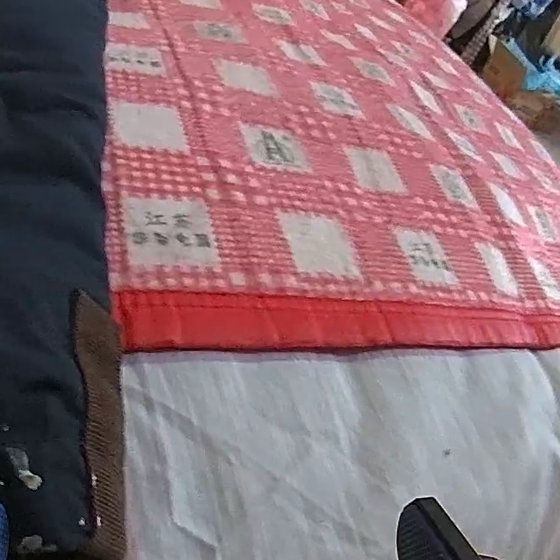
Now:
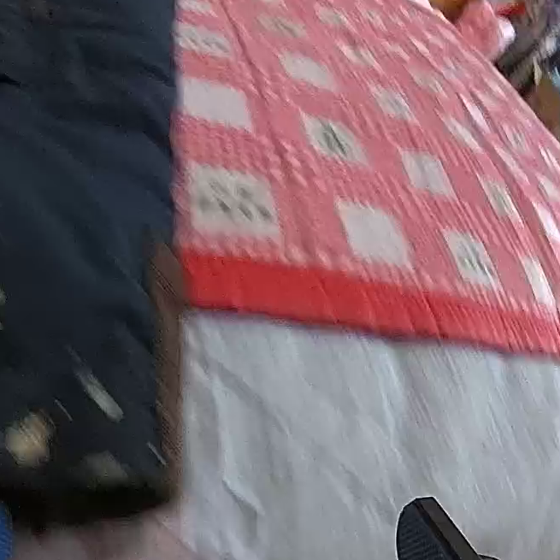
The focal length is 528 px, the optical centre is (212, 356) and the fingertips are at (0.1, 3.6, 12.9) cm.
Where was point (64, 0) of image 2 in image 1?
out of view
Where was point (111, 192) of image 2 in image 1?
[34, 253]
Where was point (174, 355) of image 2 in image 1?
[106, 414]
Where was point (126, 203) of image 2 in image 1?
[49, 263]
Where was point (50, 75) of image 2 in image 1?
out of view
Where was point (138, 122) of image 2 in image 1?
[62, 167]
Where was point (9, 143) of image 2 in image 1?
out of view
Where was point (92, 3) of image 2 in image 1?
[14, 41]
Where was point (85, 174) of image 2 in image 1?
[8, 237]
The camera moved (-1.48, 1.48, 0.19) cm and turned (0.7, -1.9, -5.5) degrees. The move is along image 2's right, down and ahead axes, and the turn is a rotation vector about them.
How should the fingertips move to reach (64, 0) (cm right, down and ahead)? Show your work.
In image 1: out of view, so can't triangulate
Depth by eye ≈ 21.0 cm
Right of the camera ≈ -7.4 cm
Down from the camera ≈ -17.7 cm
From the fingertips = (right, down, depth) − fingertips = (-7.4, -17.7, 21.0) − (0.1, 3.6, 12.9) = (-7.5, -21.3, 8.1) cm
Between the fingers? no
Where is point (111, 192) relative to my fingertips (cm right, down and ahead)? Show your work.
In image 1: (34, 253)
Lens distortion: small
Corrected for the turn = (34, 253) rotated by (-0.7, 1.9, 5.5) degrees = (64, 245)
Disparity in y = 245 − 192 = 53 px
Pixels from centre = 245 − 356 = -111 px
Depth = (focal length × move down − pixels from centre × move ahead) / disparity = (528 × 1.48 − (-111) × 0.19) / 53 = (781.44 − (-21.09)) / 53 = 802.53 / 53 = 15.1 cm
Right of the camera ≈ -3.0 cm
Down from the camera ≈ -4.9 cm
From the fingertips = (right, down, depth) − fingertips = (-3.0, -4.9, 15.1) − (0.1, 3.6, 12.9) = (-3.1, -8.5, 2.2) cm
Between the fingers? no
